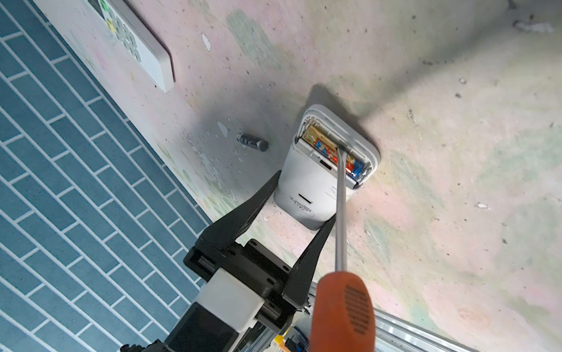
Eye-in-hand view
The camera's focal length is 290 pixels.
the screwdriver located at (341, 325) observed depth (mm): 76
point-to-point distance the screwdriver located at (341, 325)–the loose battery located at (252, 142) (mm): 225
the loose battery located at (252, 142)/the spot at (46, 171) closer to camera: loose battery located at (252, 142)
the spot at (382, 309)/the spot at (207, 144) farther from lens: spot at (207, 144)
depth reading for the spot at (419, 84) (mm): 127
